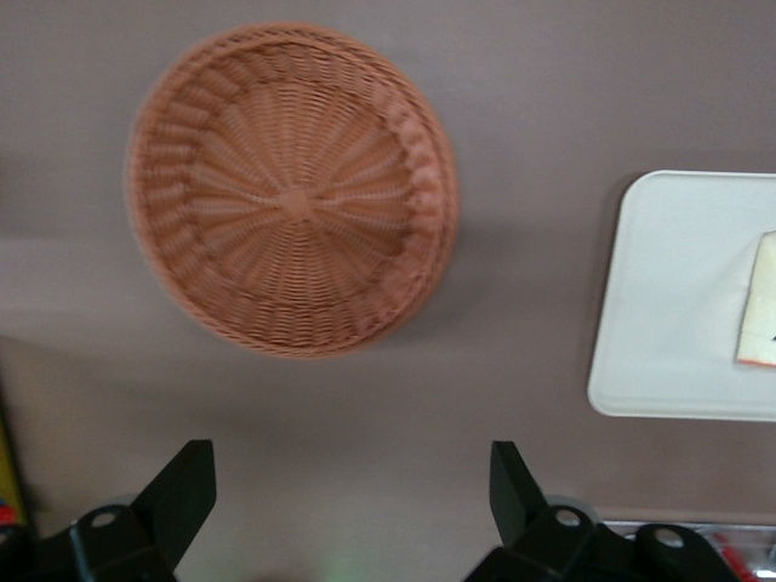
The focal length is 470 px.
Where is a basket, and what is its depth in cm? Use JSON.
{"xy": [291, 188], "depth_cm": 45.3}
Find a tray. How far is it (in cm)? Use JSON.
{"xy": [678, 304], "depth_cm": 48.8}
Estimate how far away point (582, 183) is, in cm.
45.5
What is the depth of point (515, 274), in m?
0.486
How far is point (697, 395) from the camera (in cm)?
52.0
